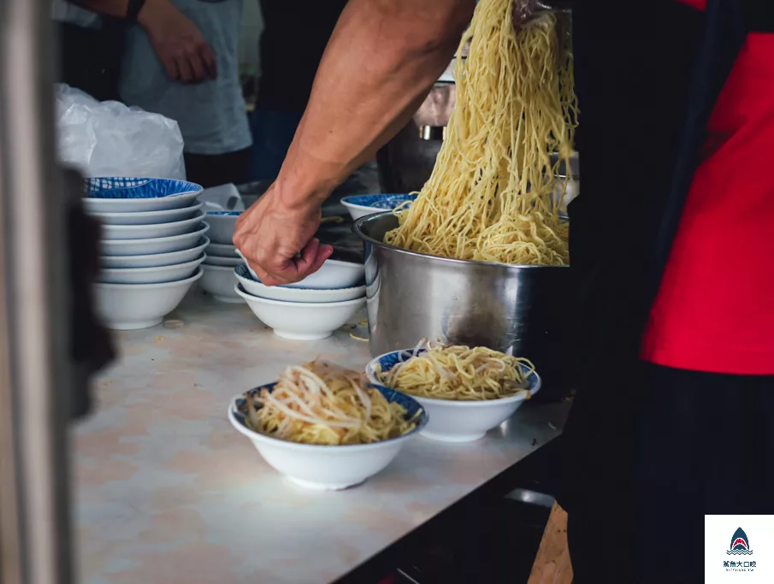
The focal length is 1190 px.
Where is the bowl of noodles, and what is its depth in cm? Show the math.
Location: (326, 424)
Opposite edges: (228, 417), (420, 431)
Apparent size = √((420 − 228)² + (431 − 417)²) = 193 px
Physical size ≈ 16.9 cm
Distance from the camera = focal length × physical size / apparent size = 1190 × 16.9 / 193 = 104.2 cm
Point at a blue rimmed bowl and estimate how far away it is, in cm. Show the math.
Location: (327, 457)
Opposite edges: (232, 424), (420, 431)
Apparent size = √((420 − 232)² + (431 − 424)²) = 188 px
Physical size ≈ 16.4 cm
Distance from the camera = focal length × physical size / apparent size = 1190 × 16.4 / 188 = 103.8 cm
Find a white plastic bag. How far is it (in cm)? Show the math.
Location: (116, 138)
Opposite edges: (56, 117), (183, 162)
Apparent size = √((183 − 56)² + (162 − 117)²) = 135 px
Physical size ≈ 18.8 cm
Distance from the camera = focal length × physical size / apparent size = 1190 × 18.8 / 135 = 165.7 cm
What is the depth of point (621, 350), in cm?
108.3
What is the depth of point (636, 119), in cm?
103.8
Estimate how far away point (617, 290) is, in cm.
107.7
